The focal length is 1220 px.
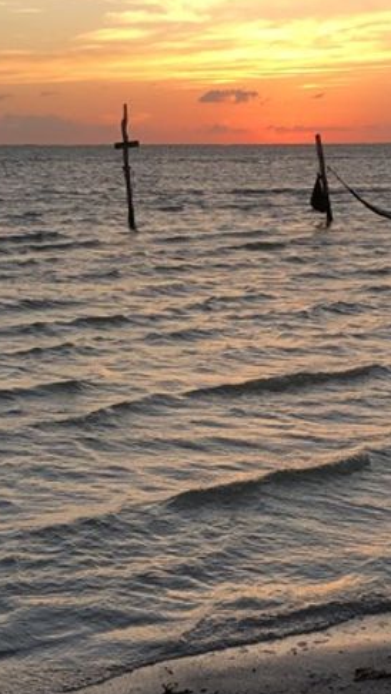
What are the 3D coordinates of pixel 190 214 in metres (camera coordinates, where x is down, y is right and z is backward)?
(-5.19, -0.18, -47.97)

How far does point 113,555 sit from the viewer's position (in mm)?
7209

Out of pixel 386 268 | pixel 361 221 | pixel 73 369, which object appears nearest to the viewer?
pixel 73 369

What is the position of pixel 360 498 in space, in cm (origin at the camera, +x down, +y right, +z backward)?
(102, 111, -816)

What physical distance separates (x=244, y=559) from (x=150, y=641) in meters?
1.29

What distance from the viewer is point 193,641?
580 cm

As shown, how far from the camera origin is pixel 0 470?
9310mm

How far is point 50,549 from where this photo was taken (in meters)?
7.33

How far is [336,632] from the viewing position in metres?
5.82

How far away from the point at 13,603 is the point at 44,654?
742mm

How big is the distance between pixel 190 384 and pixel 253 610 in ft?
21.8

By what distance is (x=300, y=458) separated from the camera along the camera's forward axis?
363 inches

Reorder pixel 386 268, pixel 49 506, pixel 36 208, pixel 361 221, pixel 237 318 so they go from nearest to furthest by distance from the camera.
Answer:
pixel 49 506 → pixel 237 318 → pixel 386 268 → pixel 361 221 → pixel 36 208

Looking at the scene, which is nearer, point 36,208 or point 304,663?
point 304,663

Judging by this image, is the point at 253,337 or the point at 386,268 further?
the point at 386,268

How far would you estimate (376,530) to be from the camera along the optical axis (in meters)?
7.42

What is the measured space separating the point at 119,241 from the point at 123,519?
88.3 ft

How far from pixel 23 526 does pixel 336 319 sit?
1063cm

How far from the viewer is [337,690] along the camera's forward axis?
493cm

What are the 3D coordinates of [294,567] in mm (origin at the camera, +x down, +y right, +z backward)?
(1245, 558, -6812)

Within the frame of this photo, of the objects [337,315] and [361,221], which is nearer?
[337,315]

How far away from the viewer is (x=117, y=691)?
5230mm

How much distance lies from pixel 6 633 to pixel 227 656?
116 cm
